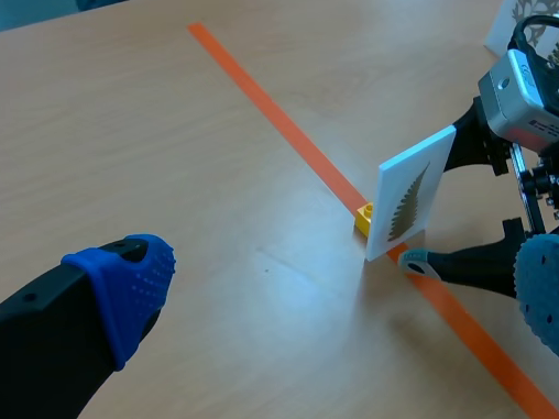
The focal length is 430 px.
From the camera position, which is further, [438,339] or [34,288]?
[438,339]

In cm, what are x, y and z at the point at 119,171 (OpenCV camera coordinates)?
(-14.5, -3.5, 40.6)

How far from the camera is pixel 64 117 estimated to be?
0.452m

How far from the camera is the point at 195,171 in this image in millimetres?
405

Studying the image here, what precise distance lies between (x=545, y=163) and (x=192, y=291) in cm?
25.5

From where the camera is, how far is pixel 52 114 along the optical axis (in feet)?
1.489

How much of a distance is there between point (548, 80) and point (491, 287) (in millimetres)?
118

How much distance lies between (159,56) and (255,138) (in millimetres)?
175

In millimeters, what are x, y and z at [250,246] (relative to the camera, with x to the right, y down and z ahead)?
(-23, 31, 354)

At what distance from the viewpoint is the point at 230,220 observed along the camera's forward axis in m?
0.370

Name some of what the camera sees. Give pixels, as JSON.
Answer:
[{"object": "small yellow brick", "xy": [362, 220]}]

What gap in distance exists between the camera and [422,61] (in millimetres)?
514

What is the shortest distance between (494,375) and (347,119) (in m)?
0.277

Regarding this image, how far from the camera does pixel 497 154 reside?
0.905 feet

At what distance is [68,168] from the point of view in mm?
408

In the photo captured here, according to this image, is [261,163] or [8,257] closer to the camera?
[8,257]

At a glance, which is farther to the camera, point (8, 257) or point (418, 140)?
point (418, 140)

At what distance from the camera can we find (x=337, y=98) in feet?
1.540
